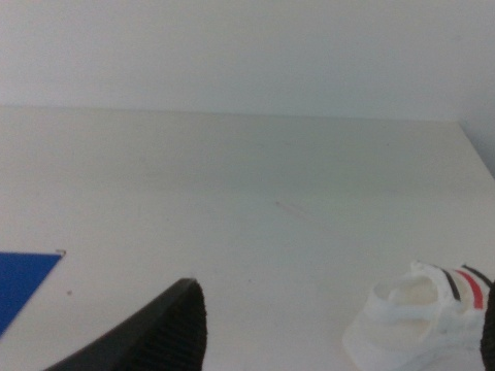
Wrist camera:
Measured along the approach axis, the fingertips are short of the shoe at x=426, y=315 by 14.3 cm.
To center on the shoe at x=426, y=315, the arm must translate right.
